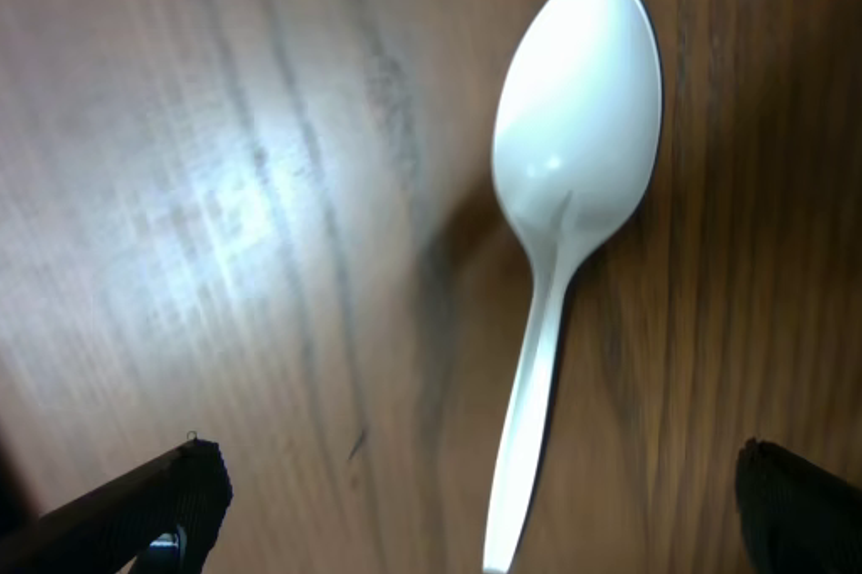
end effector line-up move for the spoon: Right by 1.0 in, up by 2.1 in.
tool tip to the spoon along axis: 2.2 in.
